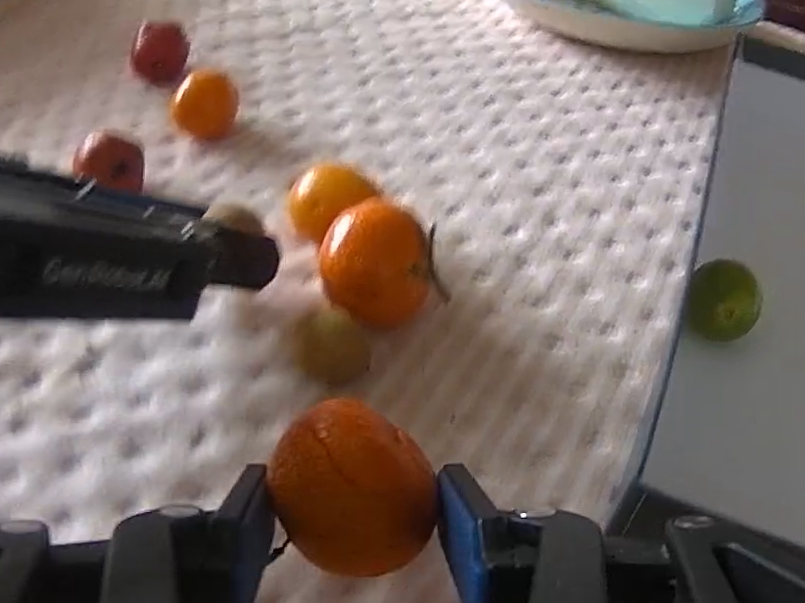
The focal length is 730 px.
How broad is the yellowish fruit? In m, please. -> 0.028
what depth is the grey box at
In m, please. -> 0.224
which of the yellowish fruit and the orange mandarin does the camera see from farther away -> yellowish fruit
